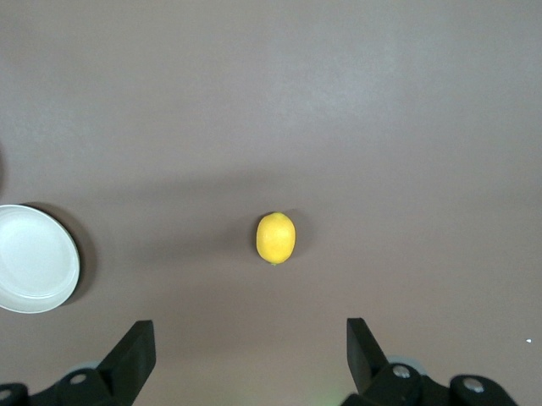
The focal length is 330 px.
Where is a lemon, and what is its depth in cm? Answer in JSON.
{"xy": [276, 238], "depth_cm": 51.2}
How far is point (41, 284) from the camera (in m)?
0.592
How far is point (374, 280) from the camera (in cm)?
58.3
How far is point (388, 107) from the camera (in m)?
0.518
